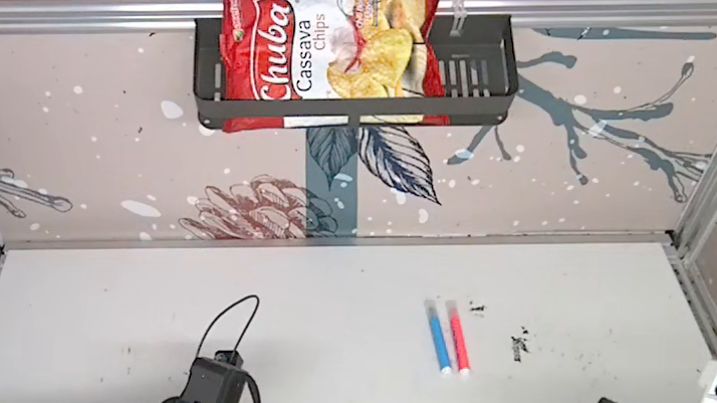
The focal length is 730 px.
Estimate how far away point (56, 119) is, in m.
1.10
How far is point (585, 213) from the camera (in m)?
1.23
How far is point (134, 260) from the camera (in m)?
1.25
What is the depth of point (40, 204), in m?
1.22
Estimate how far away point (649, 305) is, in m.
1.17
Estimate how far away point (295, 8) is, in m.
0.87
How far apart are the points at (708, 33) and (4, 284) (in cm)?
113.0
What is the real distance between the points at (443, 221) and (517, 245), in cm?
14.4
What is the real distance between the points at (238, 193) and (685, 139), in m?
0.71
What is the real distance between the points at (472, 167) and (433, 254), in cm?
16.6
